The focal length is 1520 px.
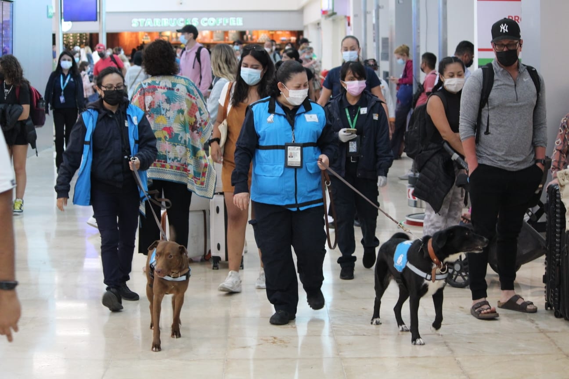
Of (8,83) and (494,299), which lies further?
(8,83)

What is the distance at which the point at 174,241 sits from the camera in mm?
11504

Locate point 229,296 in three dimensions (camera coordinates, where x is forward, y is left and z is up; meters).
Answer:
(11.03, 0.40, -0.78)

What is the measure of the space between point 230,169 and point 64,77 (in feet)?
38.0

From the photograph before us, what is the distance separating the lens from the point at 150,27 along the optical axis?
77143 mm

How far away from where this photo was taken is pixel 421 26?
26728 mm

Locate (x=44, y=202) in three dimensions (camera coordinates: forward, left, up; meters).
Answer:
(19.38, 3.06, -0.17)

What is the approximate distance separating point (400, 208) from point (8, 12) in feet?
37.2

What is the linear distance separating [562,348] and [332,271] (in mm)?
3946

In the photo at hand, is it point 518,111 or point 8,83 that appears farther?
point 8,83

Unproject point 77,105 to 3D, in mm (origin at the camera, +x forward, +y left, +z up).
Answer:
(22158, 3030, 1228)

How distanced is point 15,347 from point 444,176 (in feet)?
12.6

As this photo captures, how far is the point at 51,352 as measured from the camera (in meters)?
8.68

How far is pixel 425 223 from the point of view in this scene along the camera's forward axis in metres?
11.9

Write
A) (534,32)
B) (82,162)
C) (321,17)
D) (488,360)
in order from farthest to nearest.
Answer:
(321,17), (534,32), (82,162), (488,360)

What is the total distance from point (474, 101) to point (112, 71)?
2489 millimetres

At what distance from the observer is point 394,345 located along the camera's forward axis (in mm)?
8794

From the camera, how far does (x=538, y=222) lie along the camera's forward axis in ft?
41.3

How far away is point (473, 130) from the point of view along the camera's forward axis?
30.6ft

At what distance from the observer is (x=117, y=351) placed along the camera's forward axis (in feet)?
28.6

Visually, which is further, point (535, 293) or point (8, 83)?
point (8, 83)

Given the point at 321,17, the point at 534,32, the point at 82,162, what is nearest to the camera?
the point at 82,162

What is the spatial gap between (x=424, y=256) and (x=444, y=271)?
16 centimetres
